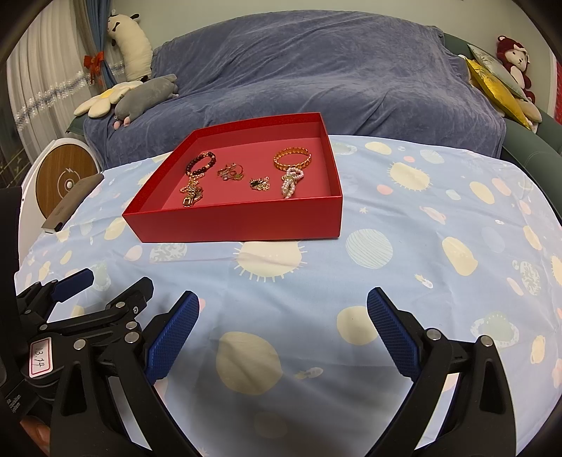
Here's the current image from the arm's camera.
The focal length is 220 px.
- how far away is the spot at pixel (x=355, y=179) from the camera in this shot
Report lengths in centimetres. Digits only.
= 26.6
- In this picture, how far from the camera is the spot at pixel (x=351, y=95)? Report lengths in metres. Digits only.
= 0.657
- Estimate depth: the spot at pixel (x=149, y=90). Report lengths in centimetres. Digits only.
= 87.4
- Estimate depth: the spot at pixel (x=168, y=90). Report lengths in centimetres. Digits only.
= 98.2
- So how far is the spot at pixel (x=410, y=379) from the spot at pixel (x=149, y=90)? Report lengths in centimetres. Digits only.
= 144.8
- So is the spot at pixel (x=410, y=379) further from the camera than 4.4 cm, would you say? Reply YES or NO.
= YES.
